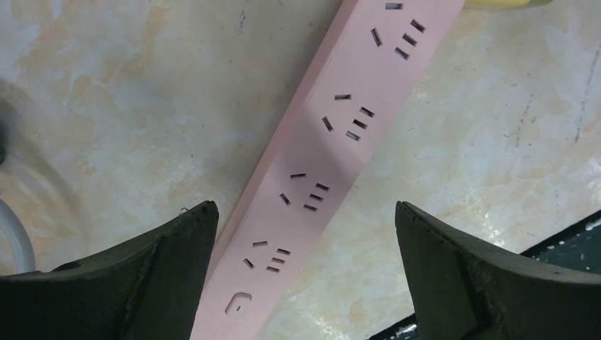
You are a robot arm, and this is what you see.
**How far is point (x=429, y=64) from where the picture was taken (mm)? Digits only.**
165

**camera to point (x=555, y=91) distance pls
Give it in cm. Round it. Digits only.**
18

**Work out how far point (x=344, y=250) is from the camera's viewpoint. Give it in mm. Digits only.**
203

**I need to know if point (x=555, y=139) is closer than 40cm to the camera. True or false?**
true

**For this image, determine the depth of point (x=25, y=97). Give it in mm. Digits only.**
151

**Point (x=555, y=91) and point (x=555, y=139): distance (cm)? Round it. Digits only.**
3

